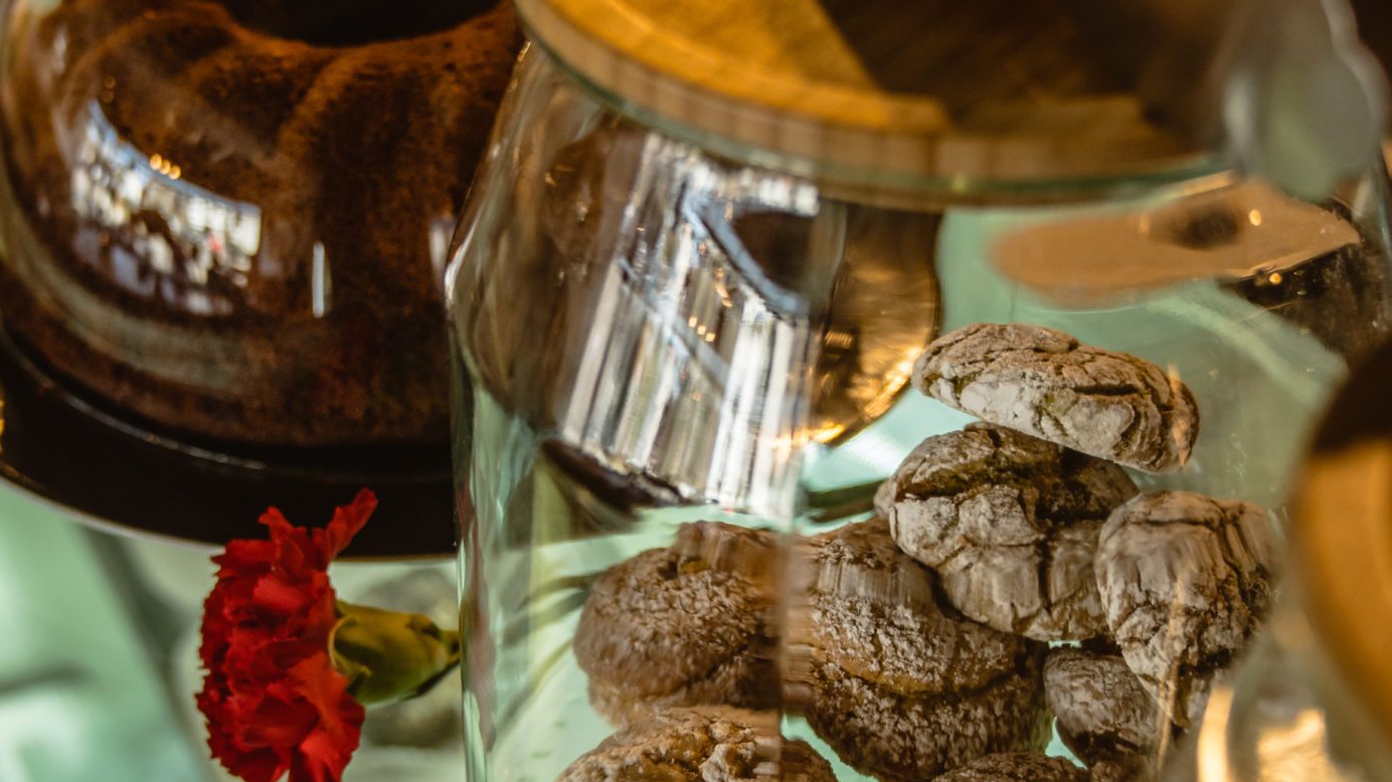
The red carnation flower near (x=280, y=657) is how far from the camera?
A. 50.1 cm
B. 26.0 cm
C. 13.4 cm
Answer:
A. 50.1 cm
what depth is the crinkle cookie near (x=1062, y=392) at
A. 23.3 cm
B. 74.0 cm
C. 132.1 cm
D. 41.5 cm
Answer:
D. 41.5 cm
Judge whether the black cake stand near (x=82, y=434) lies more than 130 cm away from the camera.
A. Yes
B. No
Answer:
B. No
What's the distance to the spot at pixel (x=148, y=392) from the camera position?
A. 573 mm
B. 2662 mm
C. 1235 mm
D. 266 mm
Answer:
A. 573 mm
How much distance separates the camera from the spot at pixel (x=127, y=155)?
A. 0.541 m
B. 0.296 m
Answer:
A. 0.541 m
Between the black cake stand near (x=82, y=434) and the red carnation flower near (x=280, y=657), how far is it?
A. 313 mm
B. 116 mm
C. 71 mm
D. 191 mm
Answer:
B. 116 mm
